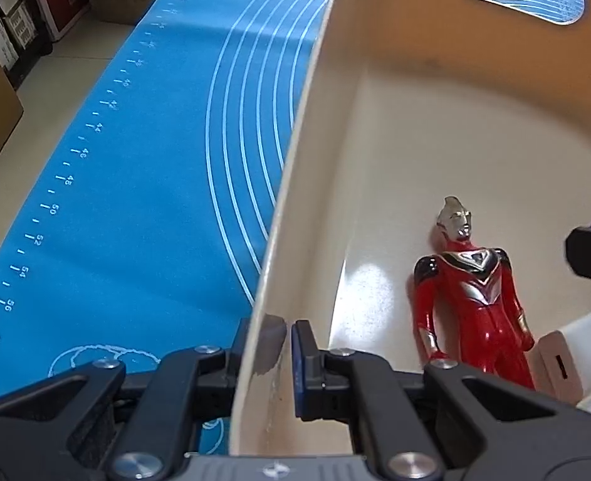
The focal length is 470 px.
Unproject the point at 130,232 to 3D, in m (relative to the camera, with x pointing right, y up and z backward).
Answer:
(-0.083, 0.004, -0.225)

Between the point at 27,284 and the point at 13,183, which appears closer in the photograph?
the point at 27,284

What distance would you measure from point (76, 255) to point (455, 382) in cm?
19.6

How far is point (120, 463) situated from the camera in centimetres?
5.8

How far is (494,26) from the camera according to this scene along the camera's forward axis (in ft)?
0.82

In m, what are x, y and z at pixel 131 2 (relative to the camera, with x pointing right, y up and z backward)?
(-0.366, 0.533, -0.906)

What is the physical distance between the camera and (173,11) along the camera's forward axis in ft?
1.00

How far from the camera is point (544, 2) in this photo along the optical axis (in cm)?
34.6

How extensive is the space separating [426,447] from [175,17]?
322 millimetres

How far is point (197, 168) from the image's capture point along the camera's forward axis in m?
0.24

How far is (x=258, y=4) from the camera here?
0.31 m

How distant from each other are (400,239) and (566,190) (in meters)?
0.12

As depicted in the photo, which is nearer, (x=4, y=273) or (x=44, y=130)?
(x=4, y=273)

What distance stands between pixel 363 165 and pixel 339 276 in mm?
66

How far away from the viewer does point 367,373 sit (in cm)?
9.0

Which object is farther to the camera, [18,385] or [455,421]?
[18,385]

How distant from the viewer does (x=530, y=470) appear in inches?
2.16

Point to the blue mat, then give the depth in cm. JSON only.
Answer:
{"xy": [151, 135], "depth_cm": 25.2}
